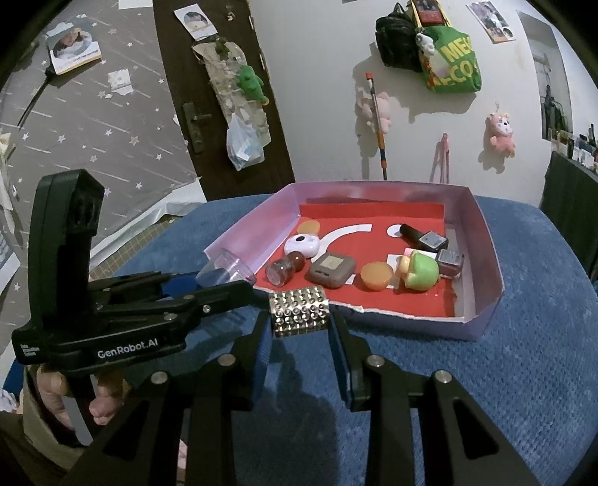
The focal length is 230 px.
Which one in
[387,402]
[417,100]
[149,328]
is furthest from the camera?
[417,100]

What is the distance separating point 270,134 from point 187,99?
648mm

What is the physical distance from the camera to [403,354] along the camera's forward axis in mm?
176

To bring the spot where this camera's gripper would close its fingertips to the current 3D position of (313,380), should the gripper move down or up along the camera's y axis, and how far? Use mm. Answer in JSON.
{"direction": "down", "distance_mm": 69}

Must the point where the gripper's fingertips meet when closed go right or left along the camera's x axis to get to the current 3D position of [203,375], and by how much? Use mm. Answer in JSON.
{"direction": "left", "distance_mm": 34}

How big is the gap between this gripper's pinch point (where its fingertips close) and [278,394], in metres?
0.10

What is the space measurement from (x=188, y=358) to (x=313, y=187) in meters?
0.33

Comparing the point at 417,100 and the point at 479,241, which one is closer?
the point at 479,241

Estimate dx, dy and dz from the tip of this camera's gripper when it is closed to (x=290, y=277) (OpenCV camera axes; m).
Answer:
(-0.012, -0.015, 0.155)

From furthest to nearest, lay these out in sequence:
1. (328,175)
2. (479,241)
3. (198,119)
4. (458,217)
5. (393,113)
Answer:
(328,175) > (393,113) > (198,119) > (458,217) > (479,241)

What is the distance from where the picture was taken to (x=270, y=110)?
127.3 centimetres

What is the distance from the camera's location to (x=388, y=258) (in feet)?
0.93

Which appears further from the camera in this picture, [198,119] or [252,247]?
[198,119]

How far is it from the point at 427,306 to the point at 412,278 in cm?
3.4

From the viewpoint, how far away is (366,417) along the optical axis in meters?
0.14

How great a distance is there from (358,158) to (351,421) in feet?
4.78

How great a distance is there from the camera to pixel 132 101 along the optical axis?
513mm

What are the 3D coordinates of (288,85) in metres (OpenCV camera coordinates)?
(-0.071, -1.142, 1.180)

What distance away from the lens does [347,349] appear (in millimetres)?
85

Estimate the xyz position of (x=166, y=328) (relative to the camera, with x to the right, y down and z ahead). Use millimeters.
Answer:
(-61, 32, 90)

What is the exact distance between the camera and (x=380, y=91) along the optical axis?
0.98 m

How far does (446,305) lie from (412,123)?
1.26 meters

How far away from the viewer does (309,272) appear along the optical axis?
0.893ft

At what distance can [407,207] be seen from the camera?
0.33 m

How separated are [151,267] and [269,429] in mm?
430

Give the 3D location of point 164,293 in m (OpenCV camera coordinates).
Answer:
(-0.110, 0.028, 0.163)
